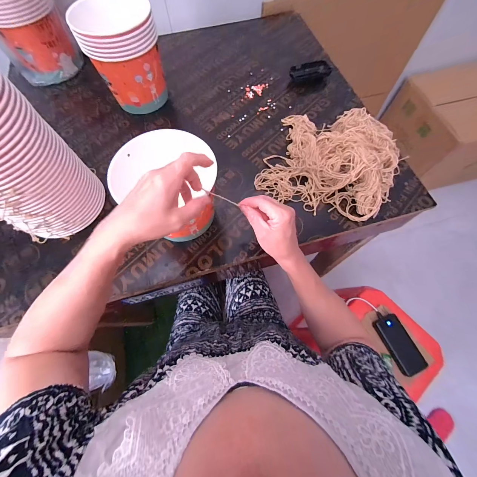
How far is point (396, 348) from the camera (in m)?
0.639
